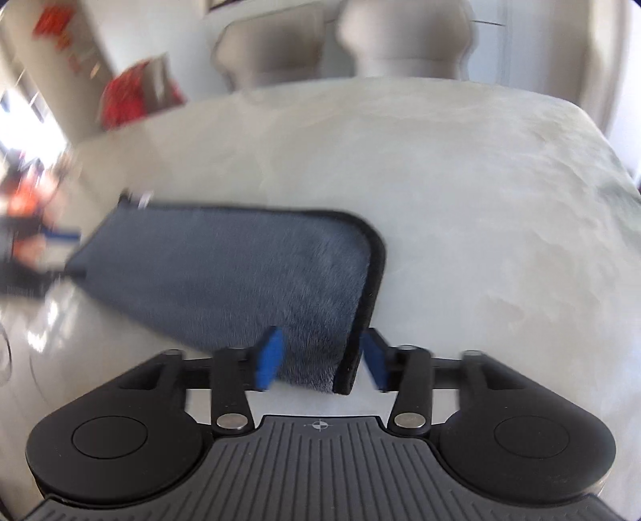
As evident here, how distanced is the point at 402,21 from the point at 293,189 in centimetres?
86.5

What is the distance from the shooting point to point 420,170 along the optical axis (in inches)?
10.82

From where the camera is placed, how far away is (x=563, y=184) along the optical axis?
232 millimetres

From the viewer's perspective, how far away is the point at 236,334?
0.628ft

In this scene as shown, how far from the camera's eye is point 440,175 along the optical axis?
26.7cm

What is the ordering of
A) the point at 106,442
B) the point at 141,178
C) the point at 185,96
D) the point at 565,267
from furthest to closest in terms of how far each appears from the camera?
the point at 185,96
the point at 141,178
the point at 565,267
the point at 106,442

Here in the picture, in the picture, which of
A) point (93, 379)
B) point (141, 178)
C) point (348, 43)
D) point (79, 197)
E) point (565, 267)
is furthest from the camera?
point (348, 43)

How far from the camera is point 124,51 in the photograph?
104.9cm

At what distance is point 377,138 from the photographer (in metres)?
0.320

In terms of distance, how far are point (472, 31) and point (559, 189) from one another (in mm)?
788

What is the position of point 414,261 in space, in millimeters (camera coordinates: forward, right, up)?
(218, 67, 4)

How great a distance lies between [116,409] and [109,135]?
3.046ft

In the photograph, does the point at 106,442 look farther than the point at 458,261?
No

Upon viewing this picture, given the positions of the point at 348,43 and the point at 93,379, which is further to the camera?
the point at 348,43

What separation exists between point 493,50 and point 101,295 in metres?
1.335

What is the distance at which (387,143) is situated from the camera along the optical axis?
0.312 metres

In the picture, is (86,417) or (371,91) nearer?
(86,417)

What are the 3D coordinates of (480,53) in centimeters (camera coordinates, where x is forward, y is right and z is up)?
(81.7, 59.8, 82.3)

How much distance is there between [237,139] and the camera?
0.386m

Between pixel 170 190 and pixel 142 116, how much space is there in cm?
95.2

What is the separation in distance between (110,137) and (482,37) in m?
1.297

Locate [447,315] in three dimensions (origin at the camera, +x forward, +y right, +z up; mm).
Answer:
(189, 82, -32)

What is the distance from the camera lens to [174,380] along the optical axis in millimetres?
72
